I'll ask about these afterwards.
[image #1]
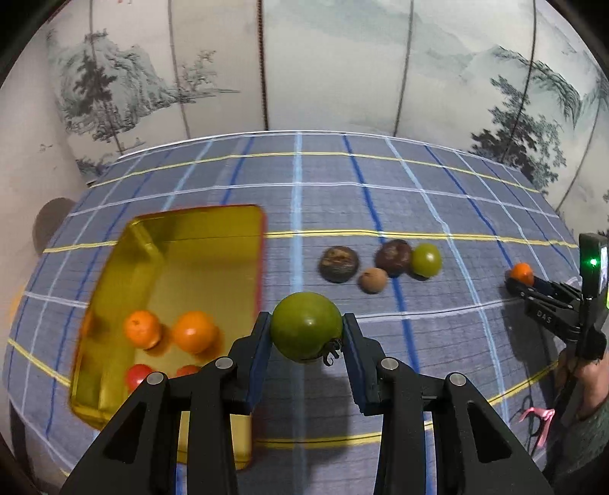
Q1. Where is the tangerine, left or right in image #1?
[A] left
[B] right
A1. [A] left

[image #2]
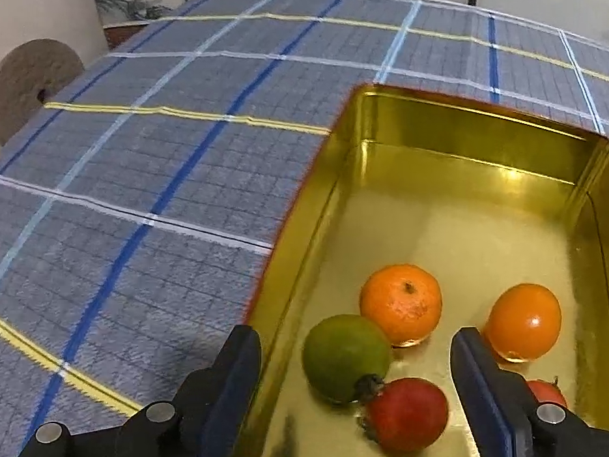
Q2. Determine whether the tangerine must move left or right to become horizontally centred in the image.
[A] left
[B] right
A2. [A] left

